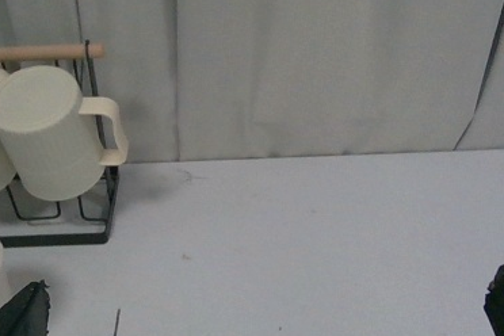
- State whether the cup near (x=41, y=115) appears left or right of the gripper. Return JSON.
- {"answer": "left"}
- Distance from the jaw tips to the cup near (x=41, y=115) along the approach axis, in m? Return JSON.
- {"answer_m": 0.31}
